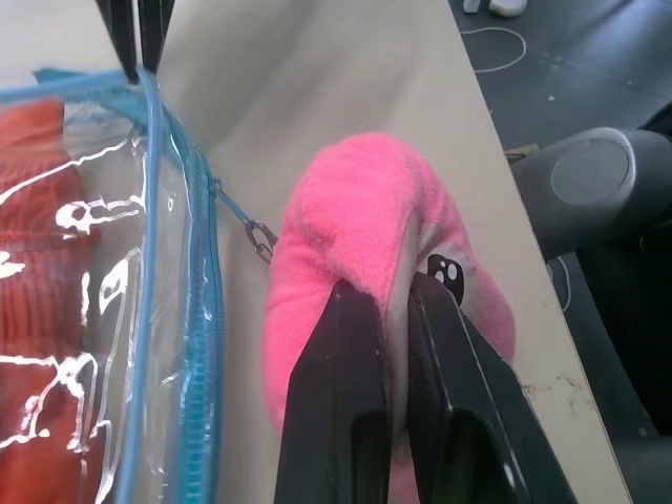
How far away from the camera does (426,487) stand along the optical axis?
66mm

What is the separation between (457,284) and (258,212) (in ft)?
0.342

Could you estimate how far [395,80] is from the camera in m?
0.223

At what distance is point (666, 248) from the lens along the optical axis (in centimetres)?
28.6

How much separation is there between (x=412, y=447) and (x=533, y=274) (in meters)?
0.126

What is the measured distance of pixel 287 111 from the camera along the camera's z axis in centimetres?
21.4

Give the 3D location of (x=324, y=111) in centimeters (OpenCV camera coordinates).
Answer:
(-0.6, -7.3, 21.4)

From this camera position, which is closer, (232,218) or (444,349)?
(444,349)

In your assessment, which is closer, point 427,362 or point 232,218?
point 427,362

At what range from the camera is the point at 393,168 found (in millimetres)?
102

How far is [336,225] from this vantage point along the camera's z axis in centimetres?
9.1

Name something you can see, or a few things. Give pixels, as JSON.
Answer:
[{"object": "short chain", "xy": [253, 234]}, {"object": "blue zipper", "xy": [207, 347]}]

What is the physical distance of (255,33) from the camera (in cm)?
24.3

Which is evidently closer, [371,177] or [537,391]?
[371,177]

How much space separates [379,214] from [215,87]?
0.562 feet

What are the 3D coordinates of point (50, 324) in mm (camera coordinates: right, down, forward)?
(-98, 25, 141)

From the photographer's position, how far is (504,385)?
6.2 cm
